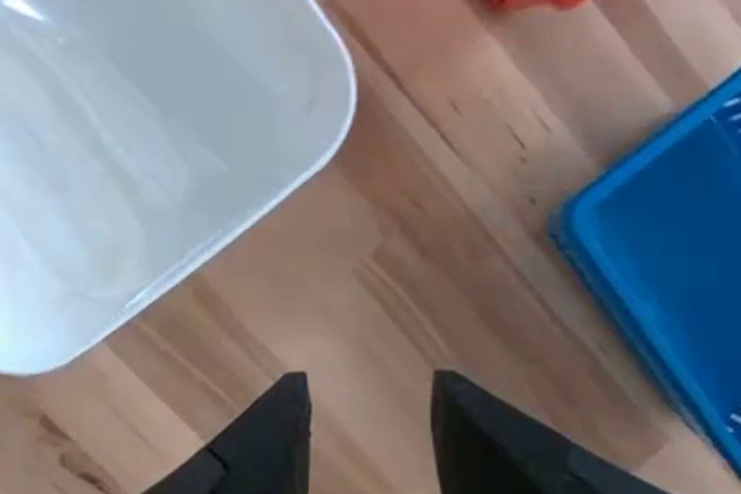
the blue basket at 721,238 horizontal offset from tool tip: 0.178 metres to the right.
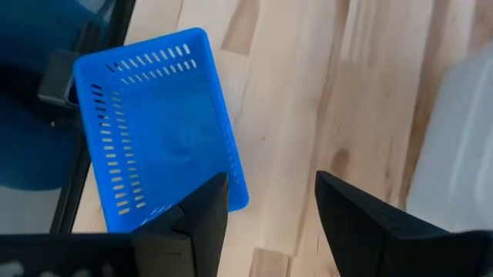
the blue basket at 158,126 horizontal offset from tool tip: 0.108 metres to the left.
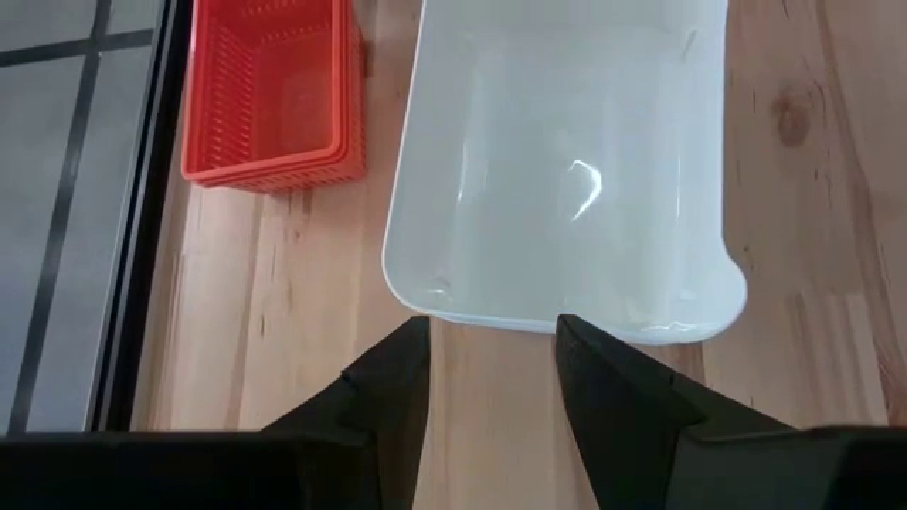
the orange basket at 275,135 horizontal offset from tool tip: 0.159 metres to the left.
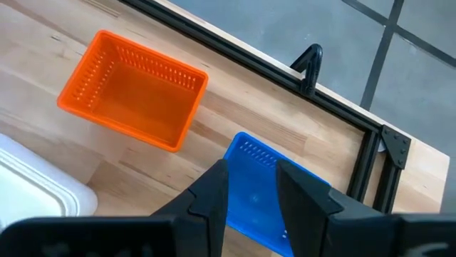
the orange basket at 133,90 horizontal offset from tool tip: 0.163 metres to the left.
